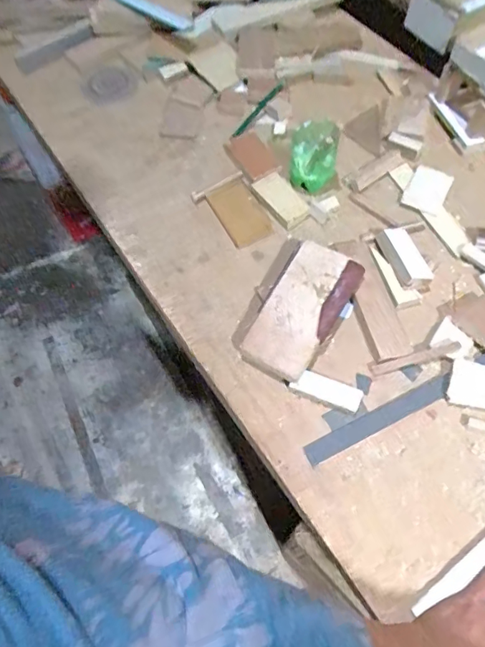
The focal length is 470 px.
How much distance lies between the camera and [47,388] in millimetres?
1370

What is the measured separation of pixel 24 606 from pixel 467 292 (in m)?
0.507

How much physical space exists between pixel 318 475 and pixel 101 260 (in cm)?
124.3

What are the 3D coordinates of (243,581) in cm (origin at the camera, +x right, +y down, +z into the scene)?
(0.1, 16.5, 30.2)

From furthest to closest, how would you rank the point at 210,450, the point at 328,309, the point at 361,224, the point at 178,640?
the point at 210,450 → the point at 361,224 → the point at 328,309 → the point at 178,640

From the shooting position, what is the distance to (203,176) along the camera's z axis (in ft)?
2.025

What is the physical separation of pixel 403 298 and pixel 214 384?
0.230 meters

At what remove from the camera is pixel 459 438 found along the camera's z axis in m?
0.464

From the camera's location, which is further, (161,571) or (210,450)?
(210,450)

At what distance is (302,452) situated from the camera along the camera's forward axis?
0.467 meters

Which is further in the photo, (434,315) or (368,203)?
(368,203)

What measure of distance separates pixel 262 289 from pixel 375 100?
0.338m

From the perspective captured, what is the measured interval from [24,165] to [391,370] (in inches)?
53.87

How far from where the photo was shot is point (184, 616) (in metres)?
0.257

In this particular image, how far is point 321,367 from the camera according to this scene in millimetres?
527

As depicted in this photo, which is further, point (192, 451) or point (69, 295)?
point (69, 295)

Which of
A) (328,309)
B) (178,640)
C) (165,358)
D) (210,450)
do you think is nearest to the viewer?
(178,640)

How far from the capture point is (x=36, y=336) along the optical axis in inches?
55.78

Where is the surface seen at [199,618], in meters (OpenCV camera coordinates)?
(-0.024, 0.163, 0.261)

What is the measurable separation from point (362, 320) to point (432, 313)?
0.078 meters

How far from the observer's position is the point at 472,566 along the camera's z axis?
411mm

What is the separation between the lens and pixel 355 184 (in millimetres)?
595

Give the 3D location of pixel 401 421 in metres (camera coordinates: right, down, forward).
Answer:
(0.160, 0.099, 0.476)
